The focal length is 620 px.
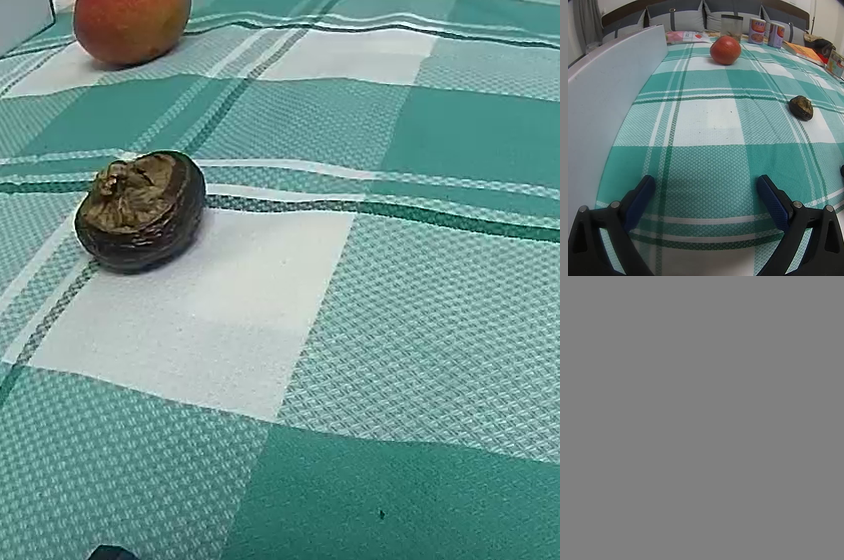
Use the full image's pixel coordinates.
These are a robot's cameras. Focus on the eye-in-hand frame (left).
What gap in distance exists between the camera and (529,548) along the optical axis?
0.328 ft

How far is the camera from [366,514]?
0.112m

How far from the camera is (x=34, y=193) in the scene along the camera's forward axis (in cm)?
23.0

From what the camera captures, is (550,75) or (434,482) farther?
(550,75)

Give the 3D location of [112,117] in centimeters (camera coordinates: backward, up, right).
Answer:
(-27.2, 7.6, -7.9)

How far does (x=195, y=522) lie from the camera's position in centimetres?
11.7

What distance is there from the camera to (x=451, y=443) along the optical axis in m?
0.121

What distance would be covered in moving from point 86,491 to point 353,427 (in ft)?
0.199

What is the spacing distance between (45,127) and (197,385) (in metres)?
0.197

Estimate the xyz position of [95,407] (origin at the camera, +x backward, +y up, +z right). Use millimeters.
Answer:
(-143, -29, -46)

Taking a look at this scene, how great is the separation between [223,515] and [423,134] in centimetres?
15.8

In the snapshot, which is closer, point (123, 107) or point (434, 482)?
point (434, 482)

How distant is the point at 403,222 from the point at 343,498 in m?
0.091

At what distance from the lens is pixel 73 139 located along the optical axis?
262 mm

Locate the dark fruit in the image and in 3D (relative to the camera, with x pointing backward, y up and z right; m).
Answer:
[140, 207], at (-0.173, 0.021, -0.040)

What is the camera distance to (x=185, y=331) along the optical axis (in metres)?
0.158

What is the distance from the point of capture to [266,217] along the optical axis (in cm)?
19.2

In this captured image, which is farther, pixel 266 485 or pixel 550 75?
pixel 550 75
